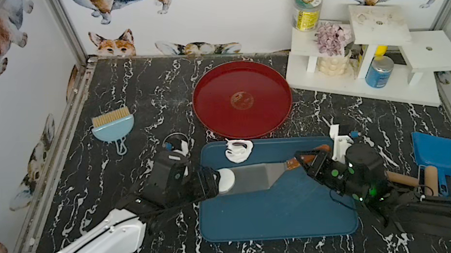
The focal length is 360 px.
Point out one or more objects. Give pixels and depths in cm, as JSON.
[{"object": "white dough piece", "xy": [237, 151], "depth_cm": 98.6}, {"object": "yellow green can", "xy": [307, 6], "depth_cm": 103.1}, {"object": "white tiered shelf stand", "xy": [377, 54], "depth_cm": 108.7}, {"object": "purple flower pot", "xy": [334, 41], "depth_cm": 96.7}, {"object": "blue bottle yellow cap", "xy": [379, 71], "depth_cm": 107.8}, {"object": "round red tray", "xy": [242, 99], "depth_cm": 111.9}]
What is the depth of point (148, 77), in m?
1.190
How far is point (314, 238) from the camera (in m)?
0.850
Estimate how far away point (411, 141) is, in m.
1.020
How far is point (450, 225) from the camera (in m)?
0.540
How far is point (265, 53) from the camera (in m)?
1.269
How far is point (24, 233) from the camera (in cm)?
91.2
